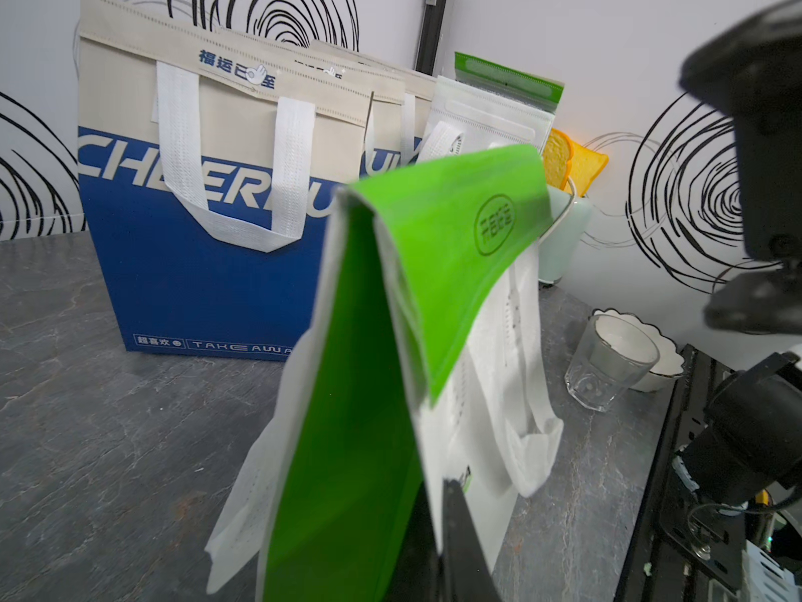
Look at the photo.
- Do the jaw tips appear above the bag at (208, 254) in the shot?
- No.
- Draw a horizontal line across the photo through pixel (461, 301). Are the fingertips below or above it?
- In the photo, the fingertips are below pixel (461, 301).
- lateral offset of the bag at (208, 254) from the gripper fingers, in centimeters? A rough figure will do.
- That's 19 cm to the left.
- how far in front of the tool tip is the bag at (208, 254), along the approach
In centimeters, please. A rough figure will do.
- About 20 cm, forward only.
